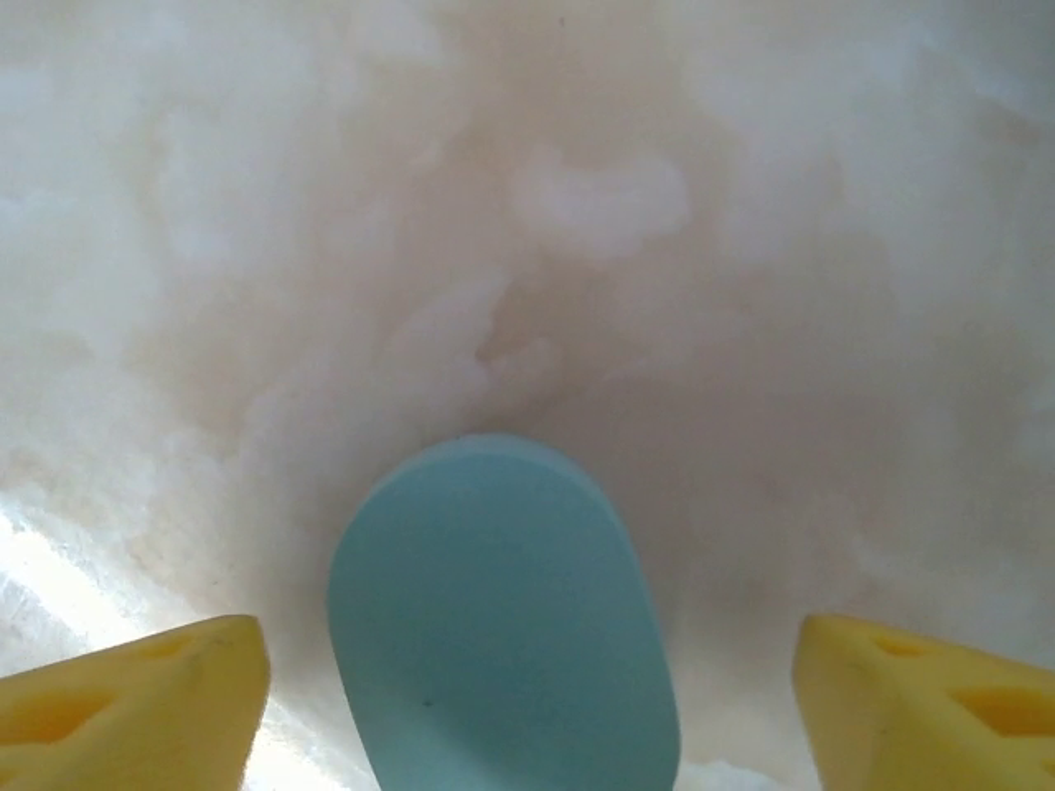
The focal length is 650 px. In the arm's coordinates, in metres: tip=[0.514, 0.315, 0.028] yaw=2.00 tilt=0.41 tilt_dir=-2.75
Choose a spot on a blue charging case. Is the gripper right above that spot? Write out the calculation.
Blue charging case: pixel (503, 627)
Going straight down, the gripper lands at: (532, 647)
Error right in the image ≈ -0.004 m
Error up in the image ≈ 0.008 m
Image right, in the arm's axes = (cos(yaw), sin(yaw)) = (cos(2.00), sin(2.00)) = (-0.416, 0.909)
Image up, in the arm's axes = (-sin(yaw), cos(yaw)) = (-0.909, -0.416)
Move = error right × image right + error up × image up = -0.004 × (-0.416, 0.909) + 0.008 × (-0.909, -0.416) = (-0.006, -0.007) m
New position = tip + move = (0.514, 0.315) + (-0.006, -0.007) = (0.508, 0.308) m
Distance to move = √((-0.006)² + (-0.007)²) = 0.009 m
Lined up (within 0.02 m)? 0.009 < 0.02, so yes
